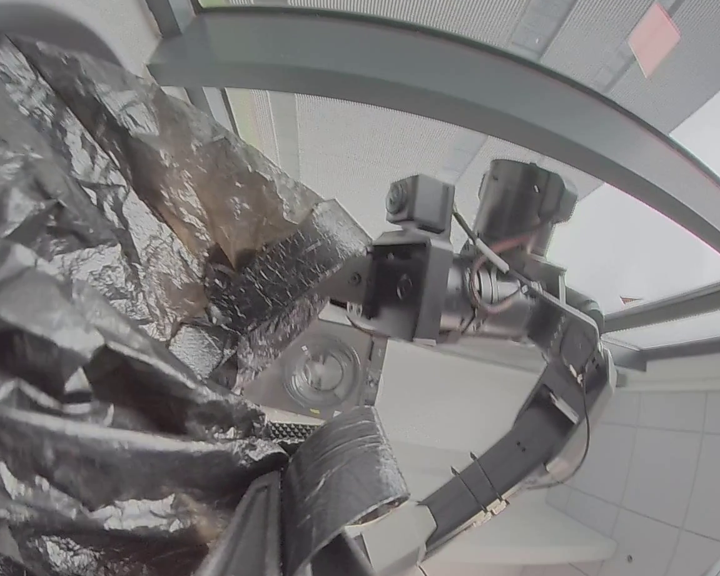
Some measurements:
Input: How far is it from the spot at pixel (506, 211) over to the spot at pixel (450, 40)?
[a] 1145 millimeters
[b] 539 millimeters
Output: b
Input: How far into the scene is the spot at pixel (490, 194), counting from the camera?
[a] 382 millimeters
[b] 216 millimeters
Output: b
Input: Does the spot at pixel (450, 40) fall at a range of less than 1000 millimeters from the camera?
[a] Yes
[b] No
Output: a
